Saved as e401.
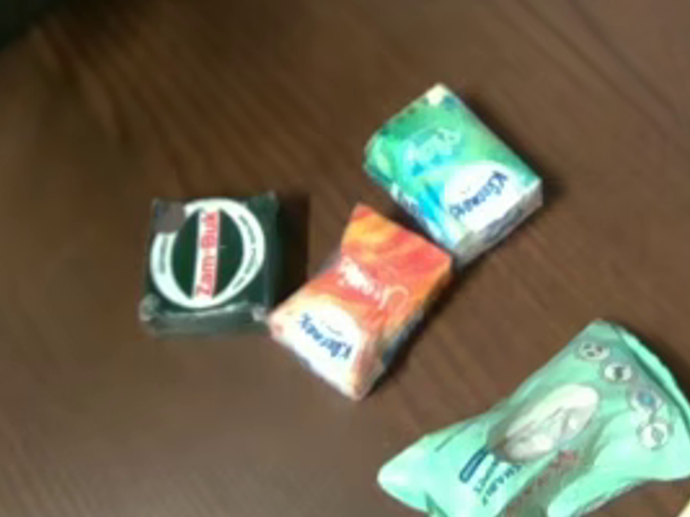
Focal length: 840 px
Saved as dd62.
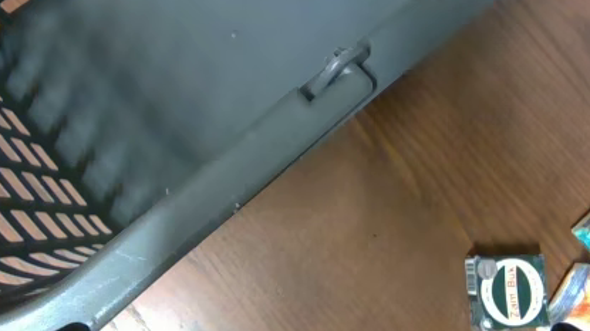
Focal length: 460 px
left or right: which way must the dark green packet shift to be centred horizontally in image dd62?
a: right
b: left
b: left
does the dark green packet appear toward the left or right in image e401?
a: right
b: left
b: left
